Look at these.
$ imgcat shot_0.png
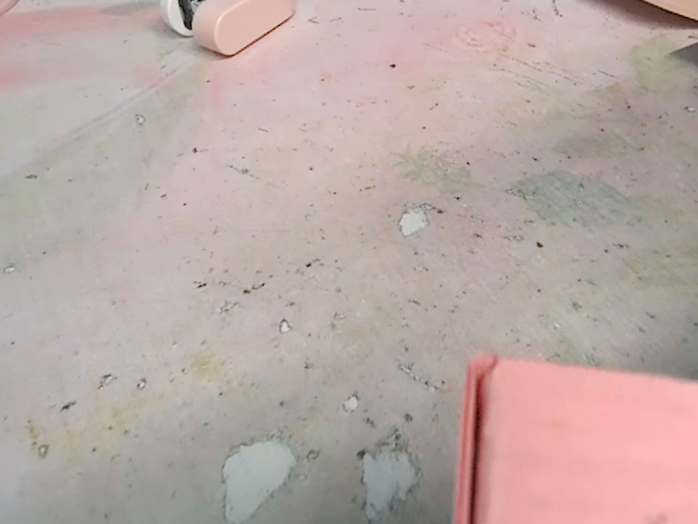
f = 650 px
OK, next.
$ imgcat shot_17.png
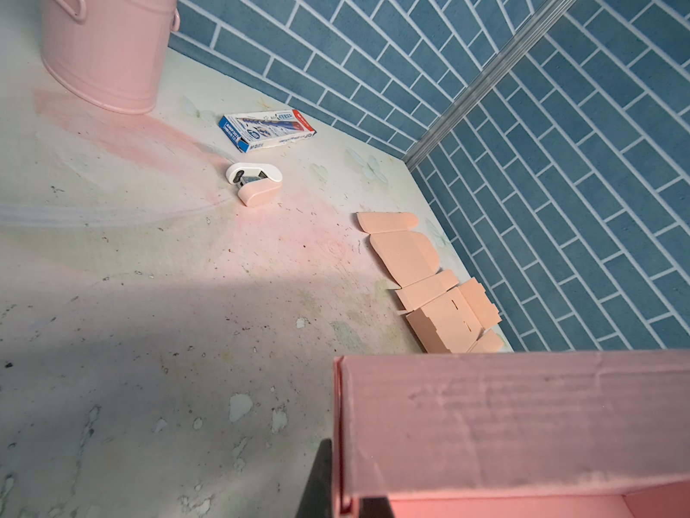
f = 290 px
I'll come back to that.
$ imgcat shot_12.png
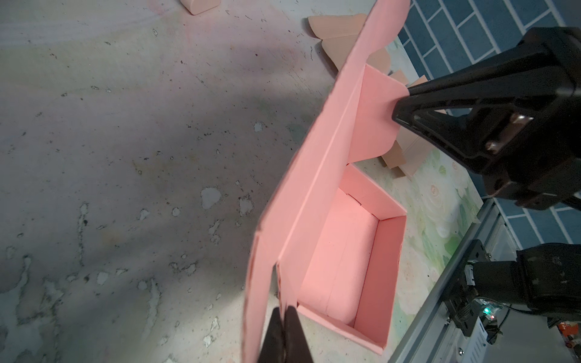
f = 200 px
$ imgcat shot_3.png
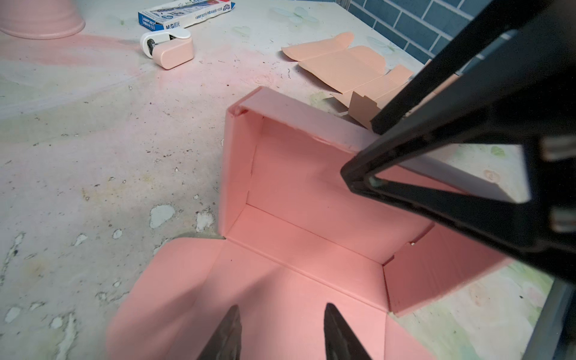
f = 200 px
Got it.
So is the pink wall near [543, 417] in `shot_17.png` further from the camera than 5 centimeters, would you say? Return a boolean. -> true
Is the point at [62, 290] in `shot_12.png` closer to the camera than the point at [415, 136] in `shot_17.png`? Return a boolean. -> true
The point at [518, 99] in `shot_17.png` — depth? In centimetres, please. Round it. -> 74 centimeters
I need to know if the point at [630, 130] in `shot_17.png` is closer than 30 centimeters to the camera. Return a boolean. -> false
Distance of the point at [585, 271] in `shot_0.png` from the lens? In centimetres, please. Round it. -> 22 centimeters
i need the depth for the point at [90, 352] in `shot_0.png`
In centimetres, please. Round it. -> 23 centimeters
